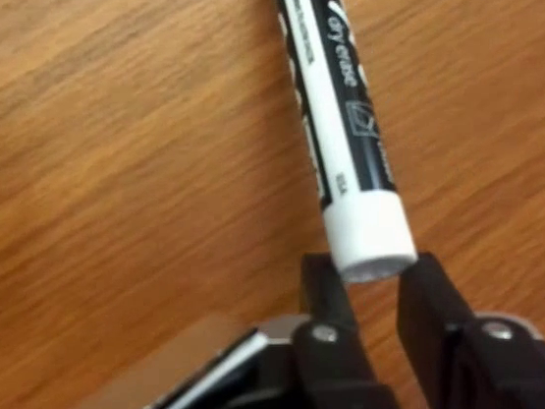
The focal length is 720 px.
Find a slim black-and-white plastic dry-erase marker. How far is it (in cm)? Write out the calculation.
Pixel: (337, 72)
Opposite edges: (294, 82), (360, 65)
Span in the image = sqrt((360 - 294)^2 + (82 - 65)^2) = 68 px
Actual span ≈ 1.7 cm
Distance from the camera = focal length * actual span / span in the image = 720 * 1.7 / 68 = 18.0 cm
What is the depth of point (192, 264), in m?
0.21
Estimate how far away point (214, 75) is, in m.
0.21
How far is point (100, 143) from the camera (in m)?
0.21
